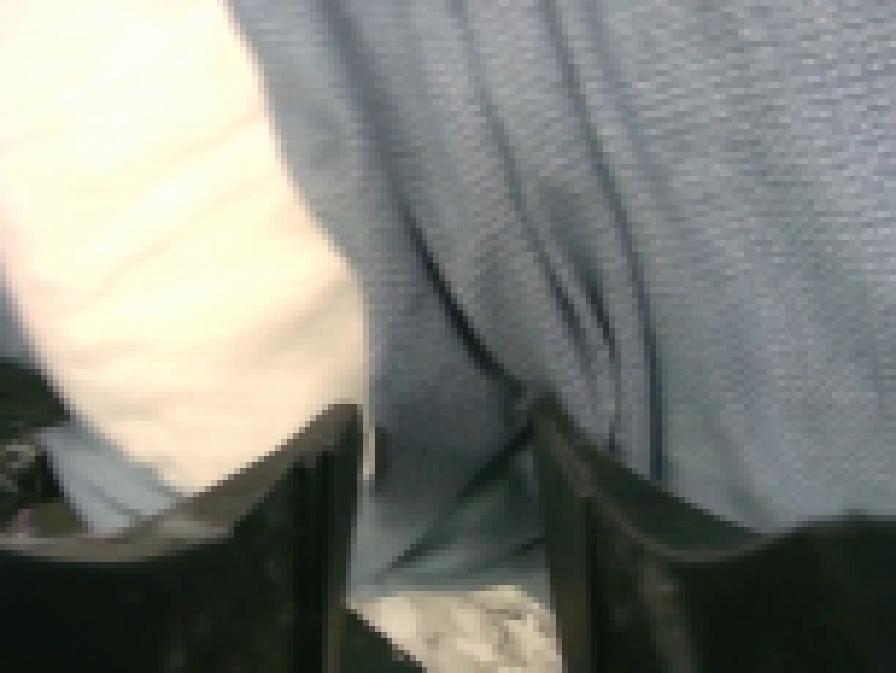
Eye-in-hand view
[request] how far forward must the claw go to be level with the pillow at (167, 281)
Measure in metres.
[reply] about 0.052m
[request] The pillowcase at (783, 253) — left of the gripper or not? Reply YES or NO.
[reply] NO
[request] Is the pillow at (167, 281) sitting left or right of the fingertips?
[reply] left
